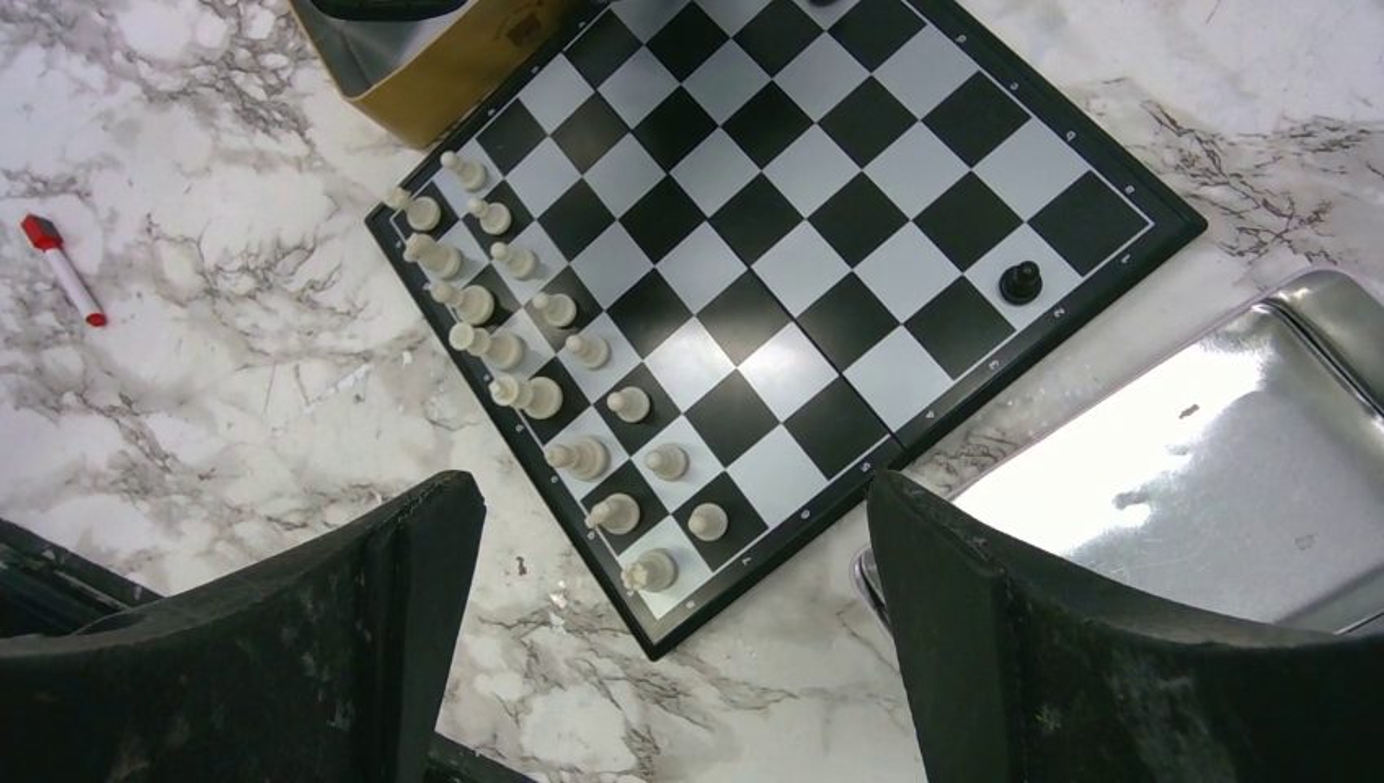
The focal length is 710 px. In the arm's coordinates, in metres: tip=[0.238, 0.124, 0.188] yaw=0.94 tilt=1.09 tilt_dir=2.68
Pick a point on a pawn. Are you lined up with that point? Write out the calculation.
Pawn: at (627, 400)
Spot straight below the gripper: (798, 508)
Error right in the image ≈ -0.070 m
Error up in the image ≈ 0.047 m
Image right, in the arm's axes = (cos(yaw), sin(yaw)) = (cos(0.94), sin(0.94)) = (0.590, 0.808)
Image up, in the arm's axes = (-sin(yaw), cos(yaw)) = (-0.808, 0.590)
Move = error right × image right + error up × image up = -0.070 × (0.590, 0.808) + 0.047 × (-0.808, 0.590) = (-0.079, -0.029) m
New position = tip + move = (0.238, 0.124) + (-0.079, -0.029) = (0.159, 0.095) m
Distance to move = √((-0.079)² + (-0.029)²) = 0.084 m
Lined up (within 0.02 m)? 0.084 ≥ 0.02, so no
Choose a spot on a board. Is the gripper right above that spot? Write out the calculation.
Board: at (785, 167)
Spot straight below the gripper: (798, 508)
Error right in the image ≈ 0.001 m
Error up in the image ≈ 0.150 m
Image right, in the arm's axes = (cos(yaw), sin(yaw)) = (cos(0.94), sin(0.94)) = (0.590, 0.808)
Image up, in the arm's axes = (-sin(yaw), cos(yaw)) = (-0.808, 0.590)
Move = error right × image right + error up × image up = 0.001 × (0.590, 0.808) + 0.150 × (-0.808, 0.590) = (-0.121, 0.089) m
New position = tip + move = (0.238, 0.124) + (-0.121, 0.089) = (0.117, 0.213) m
Distance to move = √((-0.121)² + 0.089²) = 0.150 m
Lined up (within 0.02 m)? 0.150 ≥ 0.02, so no
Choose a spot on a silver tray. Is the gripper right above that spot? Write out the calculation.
Silver tray: at (1203, 488)
Spot straight below the gripper: (798, 508)
Error right in the image ≈ 0.152 m
Error up in the image ≈ 0.005 m
Image right, in the arm's axes = (cos(yaw), sin(yaw)) = (cos(0.94), sin(0.94)) = (0.590, 0.808)
Image up, in the arm's axes = (-sin(yaw), cos(yaw)) = (-0.808, 0.590)
Move = error right × image right + error up × image up = 0.152 × (0.590, 0.808) + 0.005 × (-0.808, 0.590) = (0.086, 0.126) m
New position = tip + move = (0.238, 0.124) + (0.086, 0.126) = (0.324, 0.250) m
Distance to move = √(0.086² + 0.126²) = 0.153 m
Lined up (within 0.02 m)? 0.153 ≥ 0.02, so no
